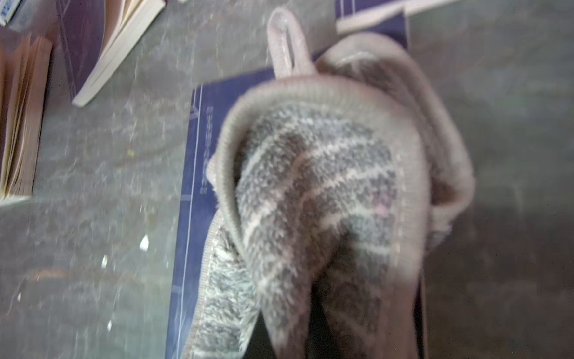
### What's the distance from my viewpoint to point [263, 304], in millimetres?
63 millimetres.

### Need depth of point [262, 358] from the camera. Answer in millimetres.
57 millimetres.

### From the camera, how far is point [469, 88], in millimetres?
90 millimetres.

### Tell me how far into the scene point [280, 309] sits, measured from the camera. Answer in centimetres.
6.1 centimetres.

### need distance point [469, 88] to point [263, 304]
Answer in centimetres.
11.2 centimetres.

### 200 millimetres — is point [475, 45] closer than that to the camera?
Yes.

